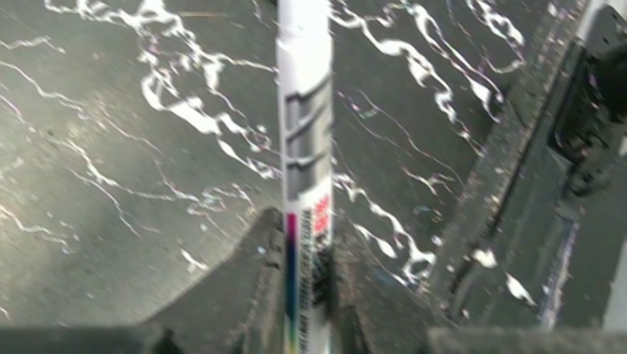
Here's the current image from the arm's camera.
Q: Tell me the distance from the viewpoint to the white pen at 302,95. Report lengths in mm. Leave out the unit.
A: 98
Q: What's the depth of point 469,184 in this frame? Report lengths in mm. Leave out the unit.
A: 427
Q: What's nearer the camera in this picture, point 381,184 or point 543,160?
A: point 381,184
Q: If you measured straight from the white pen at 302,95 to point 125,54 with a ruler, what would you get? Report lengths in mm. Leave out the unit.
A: 257
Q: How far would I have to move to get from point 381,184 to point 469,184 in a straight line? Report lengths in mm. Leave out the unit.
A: 79
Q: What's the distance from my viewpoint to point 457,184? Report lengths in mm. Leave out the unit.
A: 420
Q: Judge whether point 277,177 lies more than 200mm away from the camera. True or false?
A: true
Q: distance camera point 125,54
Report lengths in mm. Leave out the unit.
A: 326
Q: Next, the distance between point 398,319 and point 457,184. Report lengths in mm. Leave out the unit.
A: 351
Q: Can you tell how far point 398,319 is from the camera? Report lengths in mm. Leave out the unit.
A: 82
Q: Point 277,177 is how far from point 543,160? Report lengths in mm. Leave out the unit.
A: 243
